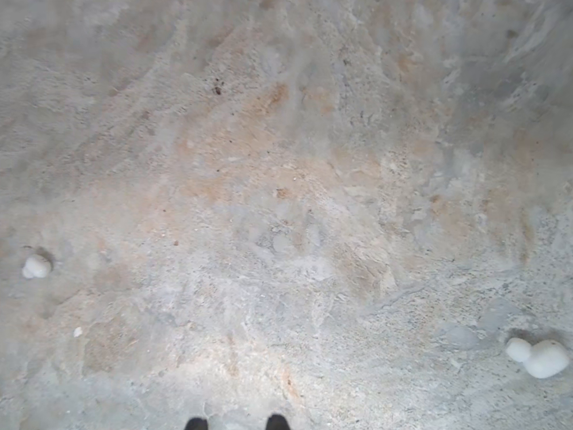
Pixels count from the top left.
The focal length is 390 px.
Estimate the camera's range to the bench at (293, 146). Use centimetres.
The bench at (293, 146) sits about 26.5cm away.
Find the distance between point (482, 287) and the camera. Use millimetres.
Somewhere near 246mm.
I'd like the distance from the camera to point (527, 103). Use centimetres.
Depth: 23.9cm.
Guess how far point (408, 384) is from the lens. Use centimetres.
25.6cm from the camera.
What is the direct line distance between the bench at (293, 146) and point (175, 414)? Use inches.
Roughly 8.2in in a straight line.
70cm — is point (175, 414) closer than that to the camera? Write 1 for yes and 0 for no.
1
